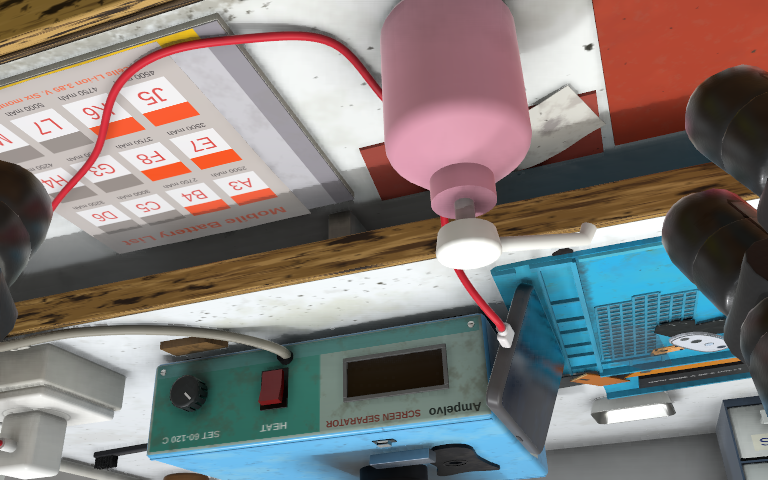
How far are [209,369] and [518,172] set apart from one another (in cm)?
27.8

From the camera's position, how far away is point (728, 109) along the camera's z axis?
0.11 meters

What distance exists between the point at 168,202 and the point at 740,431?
618 mm

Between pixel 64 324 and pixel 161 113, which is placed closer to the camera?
pixel 161 113

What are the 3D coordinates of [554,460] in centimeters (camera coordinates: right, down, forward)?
(22.6, 29.3, 96.5)

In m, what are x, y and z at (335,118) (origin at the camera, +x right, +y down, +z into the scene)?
(-0.029, -0.074, 0.441)

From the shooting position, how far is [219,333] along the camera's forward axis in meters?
0.53

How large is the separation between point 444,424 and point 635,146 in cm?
22.4

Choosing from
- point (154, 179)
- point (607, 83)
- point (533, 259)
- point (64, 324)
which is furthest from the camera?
point (64, 324)

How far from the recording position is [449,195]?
325mm

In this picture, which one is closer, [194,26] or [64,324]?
[194,26]

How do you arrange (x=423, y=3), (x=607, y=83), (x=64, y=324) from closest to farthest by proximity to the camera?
(x=423, y=3) < (x=607, y=83) < (x=64, y=324)

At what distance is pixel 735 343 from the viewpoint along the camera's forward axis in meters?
0.12

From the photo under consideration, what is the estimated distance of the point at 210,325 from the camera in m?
0.53

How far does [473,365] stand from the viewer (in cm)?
49.3

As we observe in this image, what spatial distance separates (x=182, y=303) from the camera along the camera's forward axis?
493 mm

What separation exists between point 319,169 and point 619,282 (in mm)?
212

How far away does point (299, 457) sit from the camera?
56.5 centimetres

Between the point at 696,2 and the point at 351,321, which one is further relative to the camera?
the point at 351,321

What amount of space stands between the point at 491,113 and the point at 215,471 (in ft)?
1.38

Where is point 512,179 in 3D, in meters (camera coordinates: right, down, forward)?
(0.090, -0.042, 0.510)

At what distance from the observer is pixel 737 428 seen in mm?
756

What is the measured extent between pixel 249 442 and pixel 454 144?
307 millimetres
